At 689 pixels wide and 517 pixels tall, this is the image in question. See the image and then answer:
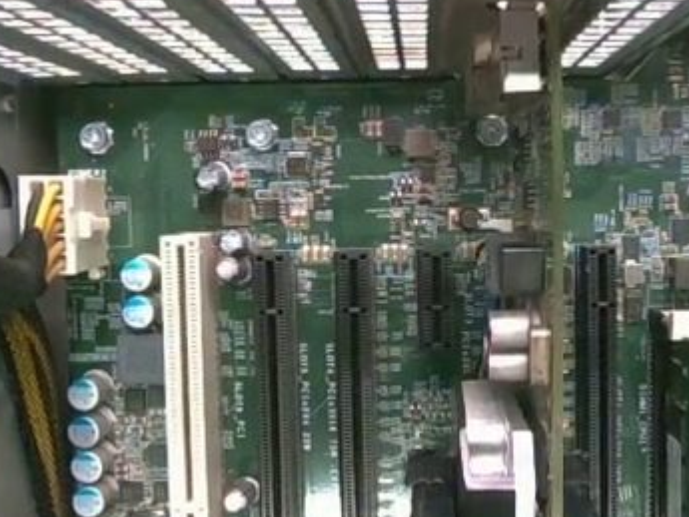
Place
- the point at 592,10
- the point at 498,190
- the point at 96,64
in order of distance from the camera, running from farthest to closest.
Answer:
1. the point at 498,190
2. the point at 96,64
3. the point at 592,10

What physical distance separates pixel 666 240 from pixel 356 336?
8.4 centimetres

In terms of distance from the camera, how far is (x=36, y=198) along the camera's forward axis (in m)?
0.183

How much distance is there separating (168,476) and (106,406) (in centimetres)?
2.6

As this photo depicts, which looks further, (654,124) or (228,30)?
(654,124)

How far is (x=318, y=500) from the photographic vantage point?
20.8 cm

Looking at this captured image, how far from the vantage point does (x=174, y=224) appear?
0.681ft

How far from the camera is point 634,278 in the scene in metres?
0.195

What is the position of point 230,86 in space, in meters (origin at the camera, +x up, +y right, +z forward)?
(0.044, -0.028, 0.204)

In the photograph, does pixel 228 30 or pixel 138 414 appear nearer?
pixel 228 30

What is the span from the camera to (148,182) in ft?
0.681

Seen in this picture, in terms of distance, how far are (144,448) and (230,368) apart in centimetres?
3.0

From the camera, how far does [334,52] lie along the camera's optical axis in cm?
16.4

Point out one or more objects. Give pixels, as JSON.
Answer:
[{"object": "gpu", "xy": [554, 346]}]

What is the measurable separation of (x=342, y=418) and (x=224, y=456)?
32mm

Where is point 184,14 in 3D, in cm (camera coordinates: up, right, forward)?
(4.0, -2.6, 13.2)

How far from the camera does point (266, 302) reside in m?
0.204

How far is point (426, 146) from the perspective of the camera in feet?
0.652
